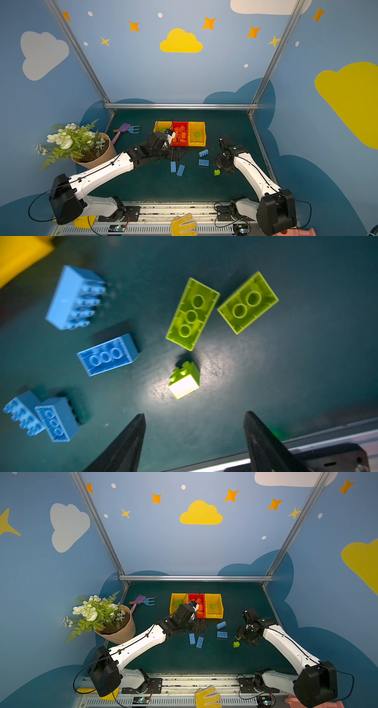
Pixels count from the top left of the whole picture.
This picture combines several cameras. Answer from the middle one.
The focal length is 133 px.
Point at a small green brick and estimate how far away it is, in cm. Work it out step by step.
Location: (184, 380)
Edge pixels: (176, 367), (192, 392)
Apparent size = sqrt((192 - 176)**2 + (392 - 367)**2) = 30 px
Actual size ~ 3.7 cm
Depth = focal length * actual size / apparent size = 133 * 3.7 / 30 = 16.4 cm
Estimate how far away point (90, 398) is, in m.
0.214
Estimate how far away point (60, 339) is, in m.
0.189
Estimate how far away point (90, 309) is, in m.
0.163
